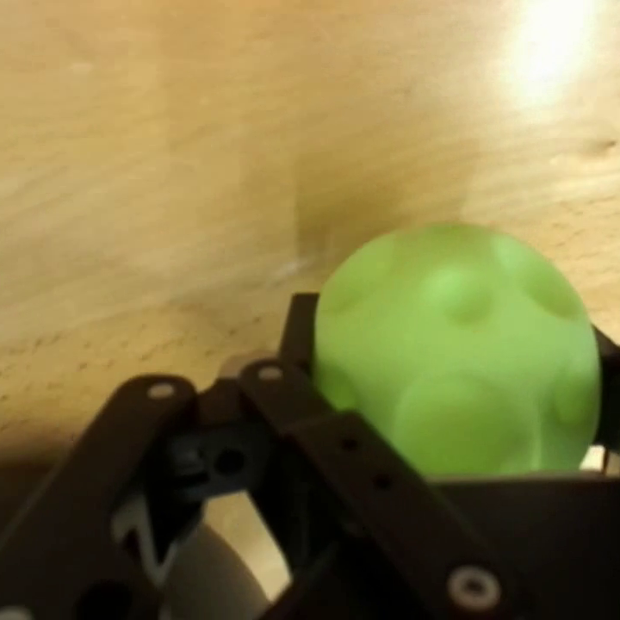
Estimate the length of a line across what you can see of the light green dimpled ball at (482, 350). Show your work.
Physical size ≈ 5.8 cm
Edge pixels: (315, 350), (598, 350)
Size in the image = 598 - 315 = 283 px
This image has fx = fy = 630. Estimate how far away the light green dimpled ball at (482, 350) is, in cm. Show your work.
Distance = focal length × physical size / size in the image = 630 × 5.8 / 283 = 12.9 cm
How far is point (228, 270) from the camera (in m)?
0.169
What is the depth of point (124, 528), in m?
0.091
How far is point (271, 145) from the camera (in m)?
0.153
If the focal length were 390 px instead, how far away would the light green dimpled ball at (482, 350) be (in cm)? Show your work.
Distance = focal length × physical size / size in the image = 390 × 5.8 / 283 = 8.0 cm
